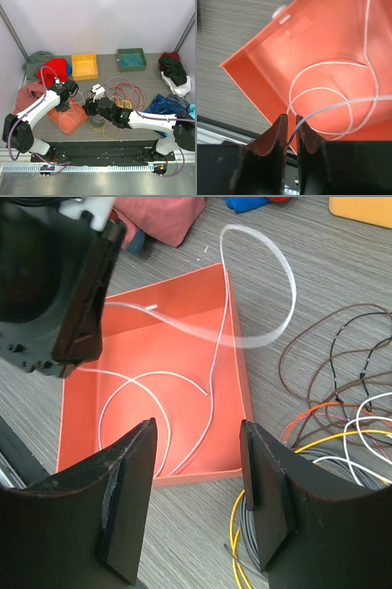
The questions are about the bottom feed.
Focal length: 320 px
State the distance between the gripper fingertips and the tray at pixel (155, 336). In m, please.
0.255 m
